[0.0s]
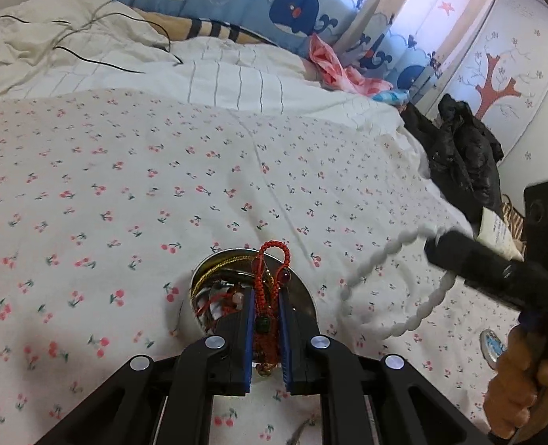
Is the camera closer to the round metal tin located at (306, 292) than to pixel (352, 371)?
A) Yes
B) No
B
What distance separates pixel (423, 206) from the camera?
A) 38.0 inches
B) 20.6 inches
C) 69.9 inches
B
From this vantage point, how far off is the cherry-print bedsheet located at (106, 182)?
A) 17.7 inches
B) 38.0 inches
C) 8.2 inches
C
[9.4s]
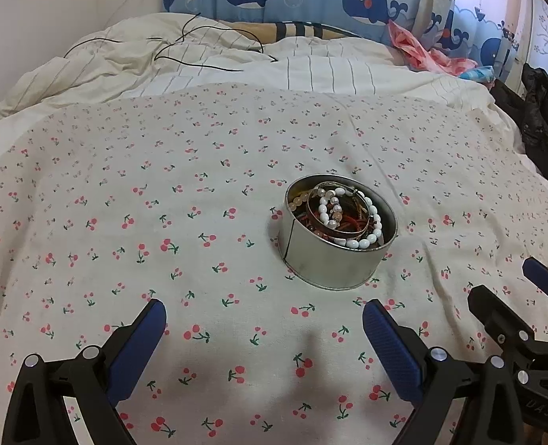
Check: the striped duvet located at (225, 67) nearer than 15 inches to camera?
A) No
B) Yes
A
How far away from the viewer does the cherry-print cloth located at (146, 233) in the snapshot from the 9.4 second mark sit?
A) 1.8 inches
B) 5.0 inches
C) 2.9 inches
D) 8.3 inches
D
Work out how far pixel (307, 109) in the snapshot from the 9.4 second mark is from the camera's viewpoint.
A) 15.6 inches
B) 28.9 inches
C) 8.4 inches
A
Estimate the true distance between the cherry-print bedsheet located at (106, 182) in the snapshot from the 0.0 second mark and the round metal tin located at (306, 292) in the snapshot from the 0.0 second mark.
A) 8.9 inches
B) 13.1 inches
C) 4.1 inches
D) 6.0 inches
A
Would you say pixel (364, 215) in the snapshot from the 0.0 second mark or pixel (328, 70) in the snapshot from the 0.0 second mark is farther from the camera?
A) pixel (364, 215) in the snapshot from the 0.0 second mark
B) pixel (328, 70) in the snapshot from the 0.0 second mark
B
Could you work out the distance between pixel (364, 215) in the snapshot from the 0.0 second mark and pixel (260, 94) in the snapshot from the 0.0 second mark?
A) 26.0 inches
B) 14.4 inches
B
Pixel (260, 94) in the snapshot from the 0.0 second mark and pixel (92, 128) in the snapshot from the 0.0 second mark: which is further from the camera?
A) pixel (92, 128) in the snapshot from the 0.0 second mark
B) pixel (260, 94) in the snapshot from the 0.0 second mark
B
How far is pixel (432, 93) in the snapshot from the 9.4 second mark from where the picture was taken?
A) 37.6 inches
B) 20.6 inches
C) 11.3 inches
B
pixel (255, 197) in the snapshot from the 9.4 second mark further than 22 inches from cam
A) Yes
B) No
B
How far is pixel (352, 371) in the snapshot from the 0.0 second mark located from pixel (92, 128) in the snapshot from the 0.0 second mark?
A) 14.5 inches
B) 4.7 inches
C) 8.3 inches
A
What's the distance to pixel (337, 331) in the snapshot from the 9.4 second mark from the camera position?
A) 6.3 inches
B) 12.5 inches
A
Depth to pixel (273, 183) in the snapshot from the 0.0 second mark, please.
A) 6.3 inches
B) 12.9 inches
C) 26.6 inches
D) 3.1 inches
B
